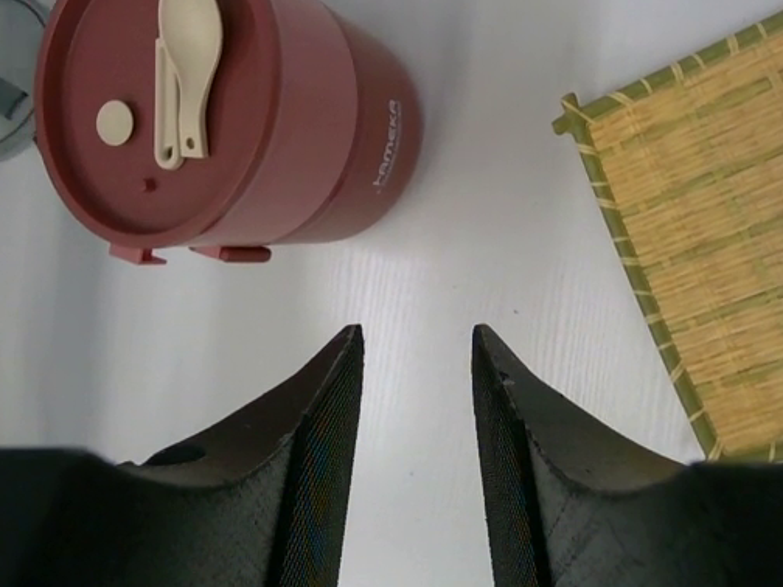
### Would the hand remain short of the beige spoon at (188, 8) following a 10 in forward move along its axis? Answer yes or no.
No.

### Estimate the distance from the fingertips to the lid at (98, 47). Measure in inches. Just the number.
9.5

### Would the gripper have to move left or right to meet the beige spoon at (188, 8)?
left

